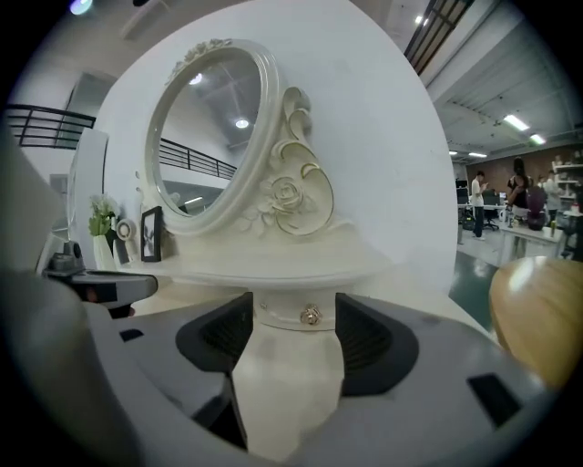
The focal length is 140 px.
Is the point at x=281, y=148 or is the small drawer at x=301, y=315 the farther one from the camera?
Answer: the point at x=281, y=148
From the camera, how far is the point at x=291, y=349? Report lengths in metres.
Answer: 0.150 m
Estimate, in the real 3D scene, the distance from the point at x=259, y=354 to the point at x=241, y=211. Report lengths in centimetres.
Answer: 25.3 cm
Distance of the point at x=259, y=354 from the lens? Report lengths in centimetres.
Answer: 14.8 cm
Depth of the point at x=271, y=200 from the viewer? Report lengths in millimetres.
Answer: 262 mm
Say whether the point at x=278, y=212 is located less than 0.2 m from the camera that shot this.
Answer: no
